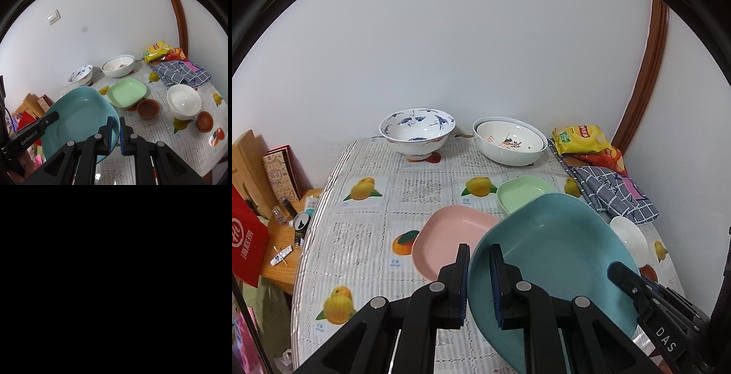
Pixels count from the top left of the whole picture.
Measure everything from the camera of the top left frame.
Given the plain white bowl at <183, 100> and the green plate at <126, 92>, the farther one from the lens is the green plate.
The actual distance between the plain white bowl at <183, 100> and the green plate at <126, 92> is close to 9.1in.
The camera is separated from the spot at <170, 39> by 17.5in.
